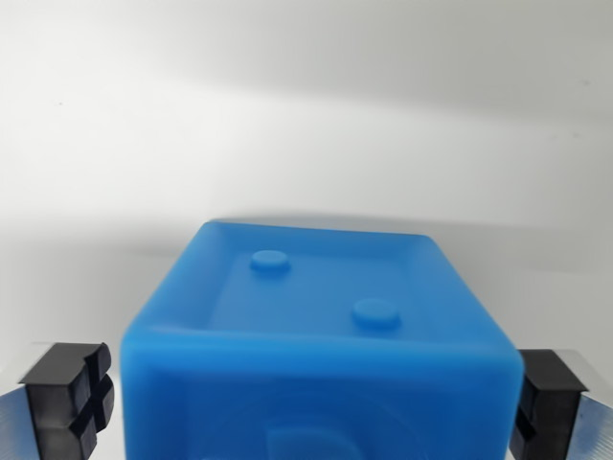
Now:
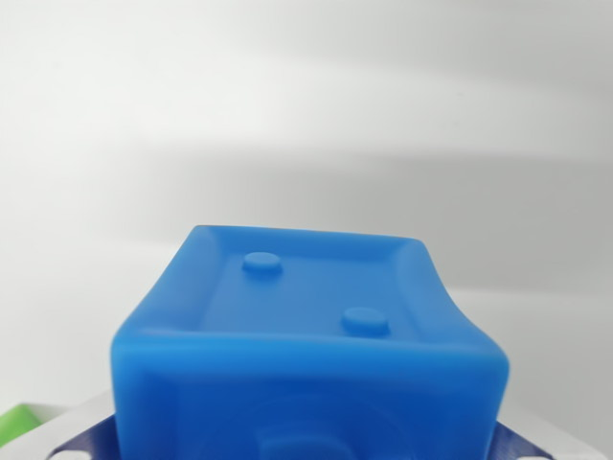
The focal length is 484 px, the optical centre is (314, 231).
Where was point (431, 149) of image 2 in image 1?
[536, 179]
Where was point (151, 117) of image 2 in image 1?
[27, 122]
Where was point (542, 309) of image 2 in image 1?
out of view
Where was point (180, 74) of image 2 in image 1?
[75, 42]
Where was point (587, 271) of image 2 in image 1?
out of view
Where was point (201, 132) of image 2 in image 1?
[120, 150]
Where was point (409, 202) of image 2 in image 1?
[491, 272]
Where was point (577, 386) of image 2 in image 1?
out of view
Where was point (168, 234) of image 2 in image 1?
[70, 324]
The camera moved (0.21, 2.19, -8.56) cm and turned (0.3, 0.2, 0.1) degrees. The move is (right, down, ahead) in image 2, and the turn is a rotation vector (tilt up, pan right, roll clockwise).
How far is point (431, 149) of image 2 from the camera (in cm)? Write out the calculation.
Match in image 1: (536, 179)
Lens distortion: small
Corrected for the turn = (536, 179) rotated by (-0.3, -0.2, -0.1) degrees = (534, 181)
Disparity in x = 534 - 431 = 103 px
Pixels from centre = 534 - 314 = 220 px
Depth = (focal length · move right - pixels from centre · move ahead) / disparity = (484 · 0.21 - 220 · (-8.56)) / 103 = (101.64 - (-1883.2)) / 103 = 1984.84 / 103 = 19.3 cm
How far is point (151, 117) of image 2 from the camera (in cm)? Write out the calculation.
Match in image 1: (27, 122)
Lens distortion: small
Corrected for the turn = (27, 122) rotated by (-0.3, -0.2, -0.1) degrees = (25, 125)
Disparity in x = 25 - 151 = -126 px
Pixels from centre = 25 - 314 = -289 px
Depth = (focal length · move right - pixels from centre · move ahead) / disparity = (484 · 0.21 - (-289) · (-8.56)) / (-126) = (101.64 - 2473.84) / (-126) = -2372.2 / (-126) = 18.8 cm
